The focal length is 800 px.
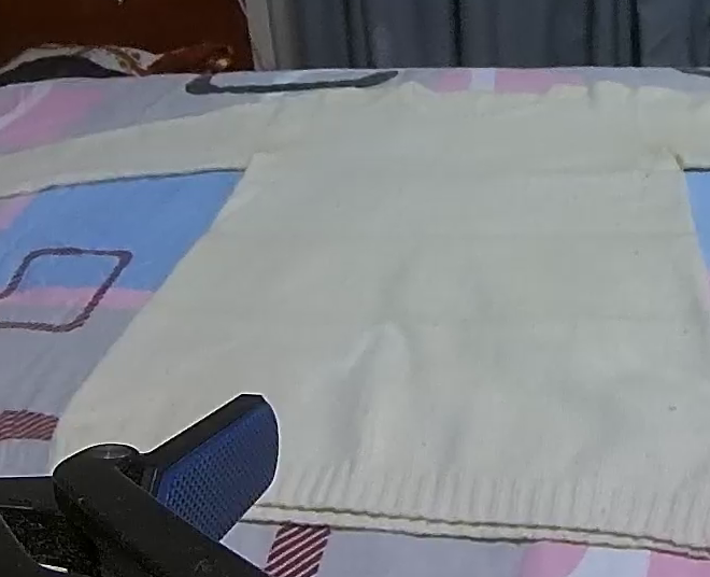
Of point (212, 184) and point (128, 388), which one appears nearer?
point (128, 388)

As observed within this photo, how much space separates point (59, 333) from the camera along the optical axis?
20.94 inches

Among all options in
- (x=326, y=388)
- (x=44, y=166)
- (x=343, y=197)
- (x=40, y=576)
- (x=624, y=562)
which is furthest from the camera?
(x=44, y=166)

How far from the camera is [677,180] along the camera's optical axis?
57.5 cm

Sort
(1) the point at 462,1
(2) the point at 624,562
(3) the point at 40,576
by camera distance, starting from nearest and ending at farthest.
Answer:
(3) the point at 40,576 → (2) the point at 624,562 → (1) the point at 462,1

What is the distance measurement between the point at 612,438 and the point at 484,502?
0.239ft

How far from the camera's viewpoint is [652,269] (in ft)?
1.586

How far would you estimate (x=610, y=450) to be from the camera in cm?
36.6

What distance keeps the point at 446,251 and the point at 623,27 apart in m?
1.213

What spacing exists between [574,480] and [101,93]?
2.561 ft

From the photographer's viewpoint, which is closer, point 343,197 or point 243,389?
point 243,389

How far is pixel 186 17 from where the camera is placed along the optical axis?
1784 millimetres

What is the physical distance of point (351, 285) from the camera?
0.527m

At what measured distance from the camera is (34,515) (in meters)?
0.090

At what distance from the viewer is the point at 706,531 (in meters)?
0.313

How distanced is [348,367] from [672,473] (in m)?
0.192

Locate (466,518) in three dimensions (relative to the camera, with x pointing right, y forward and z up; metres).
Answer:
(0.047, 0.349, -0.104)

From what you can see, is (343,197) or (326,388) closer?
(326,388)

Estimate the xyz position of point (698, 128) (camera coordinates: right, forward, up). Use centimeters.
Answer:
(29.7, 64.0, 13.9)

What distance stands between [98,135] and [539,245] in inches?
20.16

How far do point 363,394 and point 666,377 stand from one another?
0.539ft

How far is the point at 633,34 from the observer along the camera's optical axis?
1525 mm

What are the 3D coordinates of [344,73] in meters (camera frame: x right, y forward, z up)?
(-0.016, 0.876, 0.239)
